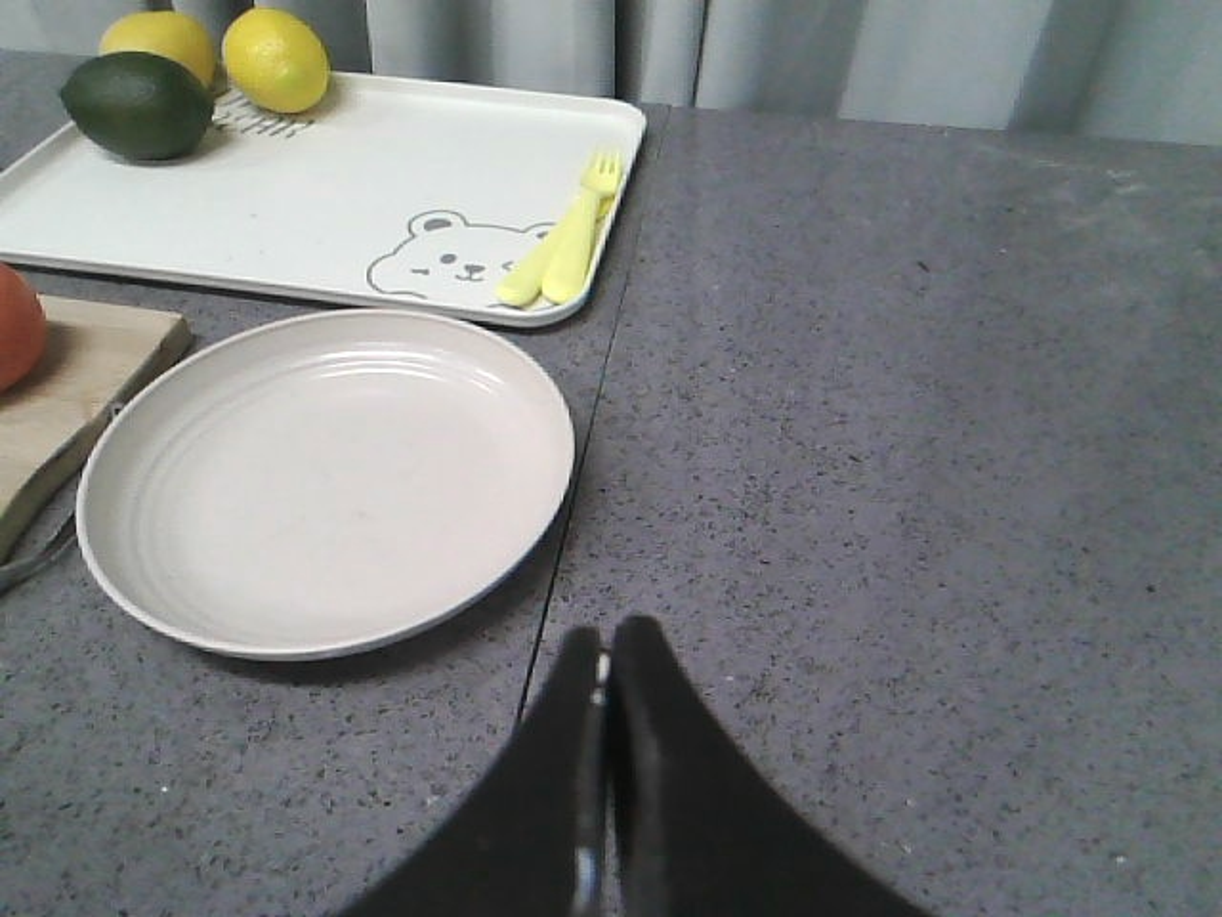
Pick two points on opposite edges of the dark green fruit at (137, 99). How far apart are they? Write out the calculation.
True size ≈ 6.6 cm
Edge pixels: (112, 152), (159, 56)
Size in the image = √((159 − 112)² + (152 − 56)²) = 107 px
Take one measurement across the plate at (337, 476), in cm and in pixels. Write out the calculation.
True size ≈ 19.2 cm
Edge pixels: (78, 534), (571, 436)
Size in the image = √((571 − 78)² + (534 − 436)²) = 503 px
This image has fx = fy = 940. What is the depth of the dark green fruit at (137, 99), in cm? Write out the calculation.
Depth = focal length × true size ÷ size in the image = 940 × 6.6 ÷ 107 = 58.0 cm
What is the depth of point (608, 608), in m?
0.37
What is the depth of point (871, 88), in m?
0.70
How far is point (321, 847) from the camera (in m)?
0.30
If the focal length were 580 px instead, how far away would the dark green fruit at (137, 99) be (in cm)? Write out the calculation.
Depth = focal length × true size ÷ size in the image = 580 × 6.6 ÷ 107 = 35.8 cm
